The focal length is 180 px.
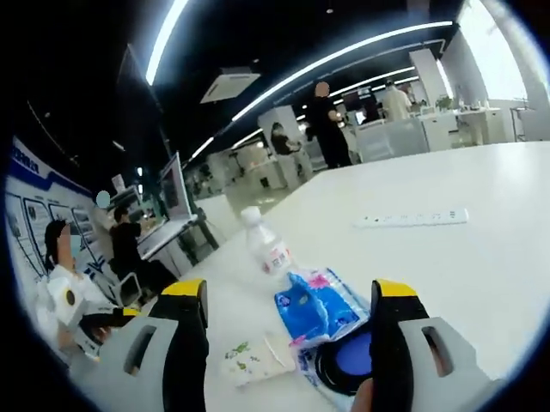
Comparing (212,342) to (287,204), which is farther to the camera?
(287,204)

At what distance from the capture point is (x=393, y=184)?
0.555 meters

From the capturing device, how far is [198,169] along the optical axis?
15.286 ft

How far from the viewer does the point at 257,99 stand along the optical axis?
163.50 inches

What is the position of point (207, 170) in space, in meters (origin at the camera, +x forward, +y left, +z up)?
(4.797, 2.216, 0.857)

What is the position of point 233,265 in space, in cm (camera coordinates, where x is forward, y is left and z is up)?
(48.5, 15.0, -18.8)

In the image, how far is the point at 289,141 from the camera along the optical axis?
351.1cm

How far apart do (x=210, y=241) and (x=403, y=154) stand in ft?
3.828

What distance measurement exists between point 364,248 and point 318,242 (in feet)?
0.422

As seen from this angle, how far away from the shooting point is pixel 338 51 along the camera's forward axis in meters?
2.840

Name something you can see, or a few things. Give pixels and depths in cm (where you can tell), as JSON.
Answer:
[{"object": "cup", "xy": [249, 358]}, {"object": "cable coil", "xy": [348, 357]}, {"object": "bottle", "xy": [265, 251], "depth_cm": 27.3}, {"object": "blue packet", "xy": [316, 307], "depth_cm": 19.6}, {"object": "power strip", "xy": [412, 220], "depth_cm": 34.1}]

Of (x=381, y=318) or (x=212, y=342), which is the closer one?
(x=381, y=318)

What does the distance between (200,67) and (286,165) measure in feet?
8.467

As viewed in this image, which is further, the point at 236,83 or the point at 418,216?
the point at 236,83

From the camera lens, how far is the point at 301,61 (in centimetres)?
317.2

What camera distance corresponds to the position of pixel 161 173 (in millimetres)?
740

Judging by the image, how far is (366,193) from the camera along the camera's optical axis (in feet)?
1.907

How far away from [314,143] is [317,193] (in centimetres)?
243.2
